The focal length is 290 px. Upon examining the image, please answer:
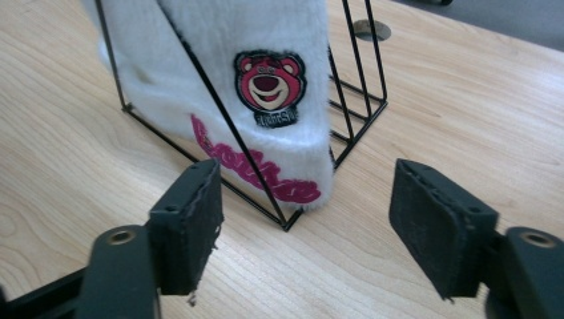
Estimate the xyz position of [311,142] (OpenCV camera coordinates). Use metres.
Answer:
(0.017, -0.009, 0.163)

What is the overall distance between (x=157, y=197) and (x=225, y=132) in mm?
83

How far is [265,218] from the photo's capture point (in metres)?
0.21

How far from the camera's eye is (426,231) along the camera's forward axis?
0.08 metres

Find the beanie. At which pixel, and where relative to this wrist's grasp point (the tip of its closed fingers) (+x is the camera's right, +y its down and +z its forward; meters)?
[266, 40], offset (-0.016, -0.061, 0.020)

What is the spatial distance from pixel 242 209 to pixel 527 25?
1835 millimetres

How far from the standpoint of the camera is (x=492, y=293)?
0.07 m

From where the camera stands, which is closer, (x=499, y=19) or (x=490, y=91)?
(x=490, y=91)

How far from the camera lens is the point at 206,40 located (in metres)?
0.14

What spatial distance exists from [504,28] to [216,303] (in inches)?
70.80

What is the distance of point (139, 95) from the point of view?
0.698 ft

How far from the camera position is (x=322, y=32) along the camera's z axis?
13.3 cm

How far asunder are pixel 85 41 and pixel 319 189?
328 mm

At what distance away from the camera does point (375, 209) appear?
0.21 meters

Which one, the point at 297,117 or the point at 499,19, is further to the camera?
the point at 499,19

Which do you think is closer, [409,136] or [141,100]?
[141,100]

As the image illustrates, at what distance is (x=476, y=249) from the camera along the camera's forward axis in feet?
0.22

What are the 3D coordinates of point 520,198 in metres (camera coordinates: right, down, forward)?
(0.182, 0.030, 0.219)
